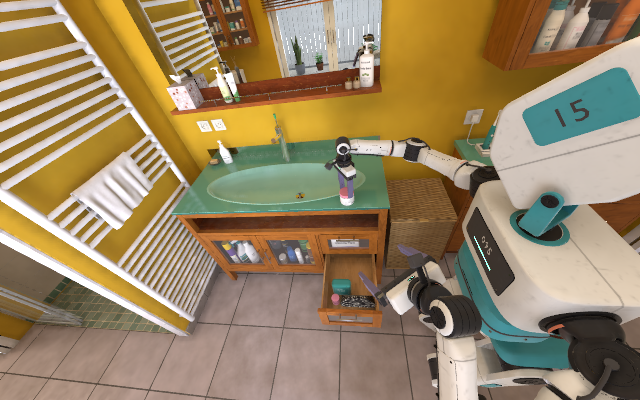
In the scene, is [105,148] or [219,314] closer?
[105,148]

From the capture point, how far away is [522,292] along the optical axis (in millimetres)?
451

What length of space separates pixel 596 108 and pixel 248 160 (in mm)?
1581

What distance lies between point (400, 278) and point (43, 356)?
106.37 inches

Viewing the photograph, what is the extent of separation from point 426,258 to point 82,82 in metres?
1.58

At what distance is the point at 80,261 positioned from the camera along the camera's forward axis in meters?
1.01

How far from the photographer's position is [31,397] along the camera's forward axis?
1.50m

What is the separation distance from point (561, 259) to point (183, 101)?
64.50 inches

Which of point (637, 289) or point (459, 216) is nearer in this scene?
point (637, 289)

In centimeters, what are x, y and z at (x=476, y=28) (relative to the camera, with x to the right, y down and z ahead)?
(71.6, -78.5, 104.2)

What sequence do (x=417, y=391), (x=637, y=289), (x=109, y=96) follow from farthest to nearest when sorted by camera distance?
1. (x=417, y=391)
2. (x=109, y=96)
3. (x=637, y=289)

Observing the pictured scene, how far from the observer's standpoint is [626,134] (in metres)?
0.31

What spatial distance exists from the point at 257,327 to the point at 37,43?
1811mm

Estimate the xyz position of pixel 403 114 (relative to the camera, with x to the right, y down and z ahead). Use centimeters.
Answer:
(49.5, -50.7, 134.9)

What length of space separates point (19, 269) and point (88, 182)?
1.73 metres

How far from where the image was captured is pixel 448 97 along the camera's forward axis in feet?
4.13

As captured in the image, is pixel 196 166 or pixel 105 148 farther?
pixel 196 166

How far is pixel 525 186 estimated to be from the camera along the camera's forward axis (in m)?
0.45

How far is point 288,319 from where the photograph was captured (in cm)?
162.3

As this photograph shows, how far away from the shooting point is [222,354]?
5.000 ft

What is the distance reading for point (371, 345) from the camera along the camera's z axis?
1.44 metres

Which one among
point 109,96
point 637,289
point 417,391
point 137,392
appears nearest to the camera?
point 637,289

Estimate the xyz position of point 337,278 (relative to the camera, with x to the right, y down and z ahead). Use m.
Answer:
(0.120, 0.538, 1.559)
